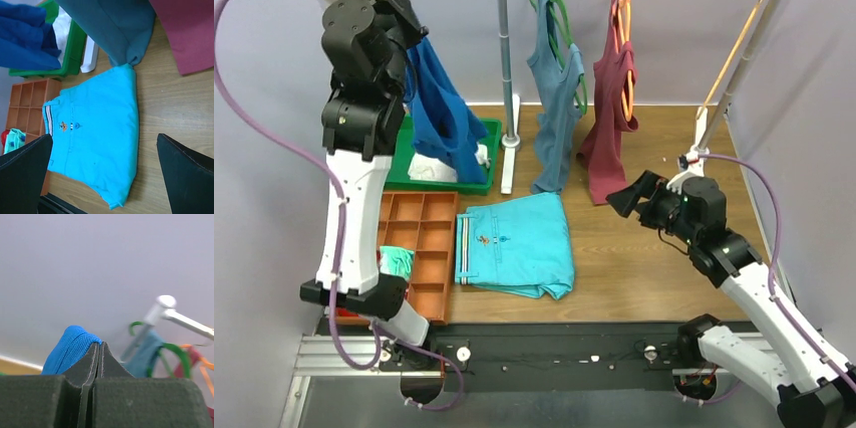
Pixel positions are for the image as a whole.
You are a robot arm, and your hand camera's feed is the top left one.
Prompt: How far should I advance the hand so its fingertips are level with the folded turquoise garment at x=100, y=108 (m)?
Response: 0.201

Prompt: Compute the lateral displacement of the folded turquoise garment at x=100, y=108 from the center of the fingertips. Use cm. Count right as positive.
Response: -1.6

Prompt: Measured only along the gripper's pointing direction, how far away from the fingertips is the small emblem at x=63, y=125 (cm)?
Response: 21.8

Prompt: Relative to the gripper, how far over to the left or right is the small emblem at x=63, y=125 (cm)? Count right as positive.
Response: -12.3

